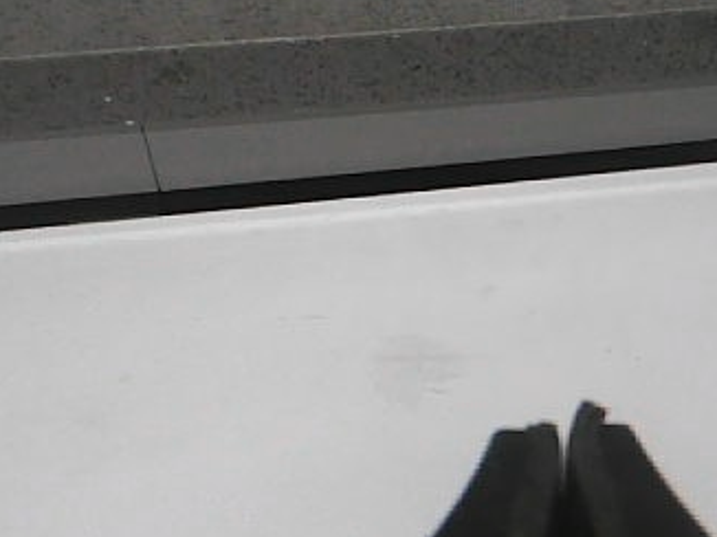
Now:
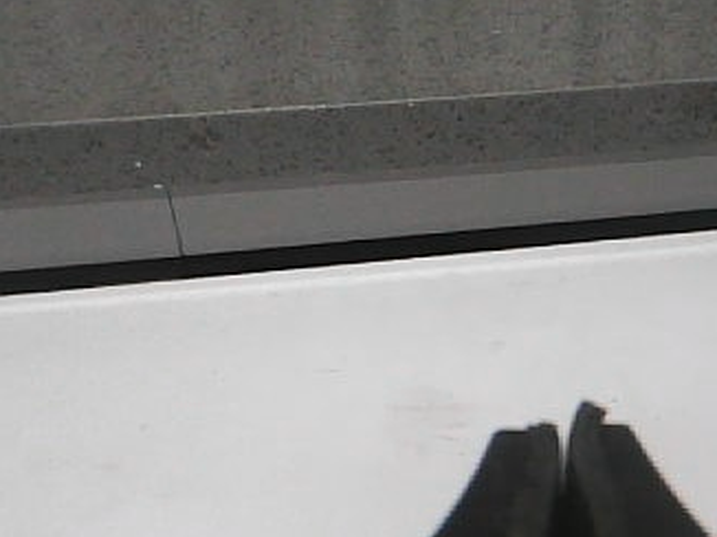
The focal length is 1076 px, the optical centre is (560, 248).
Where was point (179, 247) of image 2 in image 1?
[154, 183]
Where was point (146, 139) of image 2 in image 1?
[115, 73]
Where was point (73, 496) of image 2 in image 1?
[54, 454]
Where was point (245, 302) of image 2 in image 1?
[226, 241]
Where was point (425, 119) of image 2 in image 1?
[410, 51]
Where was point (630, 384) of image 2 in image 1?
[623, 334]
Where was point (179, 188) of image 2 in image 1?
[152, 123]
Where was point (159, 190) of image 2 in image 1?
[131, 126]
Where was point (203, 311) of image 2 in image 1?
[183, 251]
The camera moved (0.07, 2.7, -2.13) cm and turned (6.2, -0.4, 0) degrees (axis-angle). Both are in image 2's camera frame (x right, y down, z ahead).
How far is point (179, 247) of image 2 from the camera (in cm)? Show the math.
Match in image 1: (154, 183)
Lens distortion: small
Without the rotation = (154, 183) rotated by (-6.2, 0.4, 0) degrees = (163, 300)
Shift in y = 300 - 247 = 53 px
Pixels from centre = 300 - 248 = 52 px
Depth = (focal length × move down - pixels from centre × move ahead) / shift = (1076 × 2.7 - 52 × (-2.13)) / 53 = (2905.2 - (-110.76)) / 53 = 3015.96 / 53 = 56.9 cm
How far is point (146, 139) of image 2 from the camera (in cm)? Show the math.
Match in image 1: (115, 73)
Lens distortion: small
Without the rotation = (115, 73) rotated by (-6.2, 0.4, 0) degrees = (129, 191)
Shift in y = 191 - 139 = 52 px
Pixels from centre = 191 - 248 = -57 px
Depth = (focal length × move down - pixels from centre × move ahead) / shift = (1076 × 2.7 - (-57) × (-2.13)) / 52 = (2905.2 - 121.41) / 52 = 2783.79 / 52 = 53.5 cm
